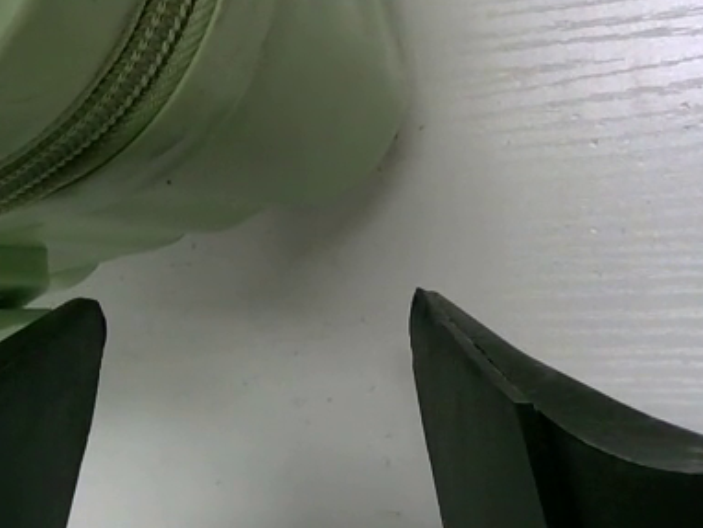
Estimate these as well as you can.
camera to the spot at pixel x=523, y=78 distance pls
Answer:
It's about 20.2 centimetres away.
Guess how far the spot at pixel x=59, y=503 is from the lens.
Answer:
That's 11.9 centimetres.
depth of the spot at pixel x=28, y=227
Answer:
I'd estimate 11.7 centimetres.
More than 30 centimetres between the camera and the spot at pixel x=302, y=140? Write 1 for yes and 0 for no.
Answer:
0
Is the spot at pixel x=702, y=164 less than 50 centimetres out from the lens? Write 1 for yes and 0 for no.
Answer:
1
